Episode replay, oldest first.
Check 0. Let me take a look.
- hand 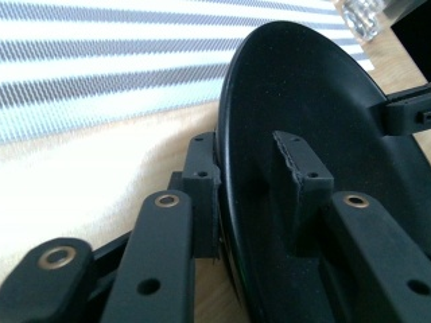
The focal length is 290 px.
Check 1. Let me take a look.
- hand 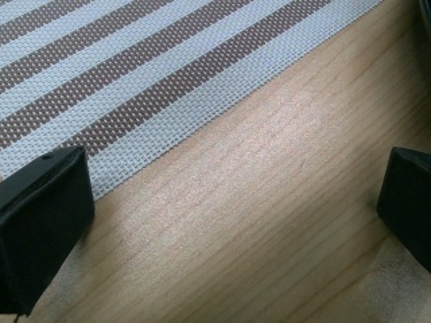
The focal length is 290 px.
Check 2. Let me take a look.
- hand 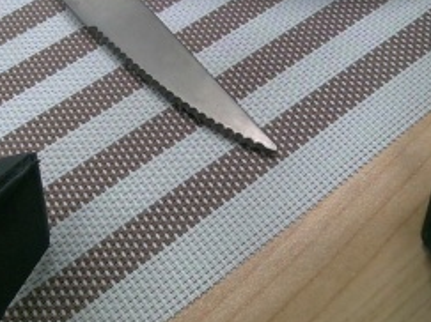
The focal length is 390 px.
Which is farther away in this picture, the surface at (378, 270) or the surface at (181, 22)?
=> The surface at (181, 22)
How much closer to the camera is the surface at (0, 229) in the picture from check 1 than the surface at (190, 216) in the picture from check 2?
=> 1.9 inches
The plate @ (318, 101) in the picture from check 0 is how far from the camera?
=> 7.1 inches
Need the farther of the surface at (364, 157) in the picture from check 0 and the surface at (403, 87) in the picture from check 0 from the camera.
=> The surface at (403, 87) in the picture from check 0
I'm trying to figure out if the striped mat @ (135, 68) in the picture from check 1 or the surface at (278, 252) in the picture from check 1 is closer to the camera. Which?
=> The surface at (278, 252) in the picture from check 1
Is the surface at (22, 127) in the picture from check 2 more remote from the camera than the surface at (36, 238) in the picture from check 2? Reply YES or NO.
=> YES
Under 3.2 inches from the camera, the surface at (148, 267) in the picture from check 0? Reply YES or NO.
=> YES
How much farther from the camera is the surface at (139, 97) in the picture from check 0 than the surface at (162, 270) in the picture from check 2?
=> 2.4 inches
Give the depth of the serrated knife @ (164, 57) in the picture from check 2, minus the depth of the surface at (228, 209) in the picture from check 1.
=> 0.9 inches
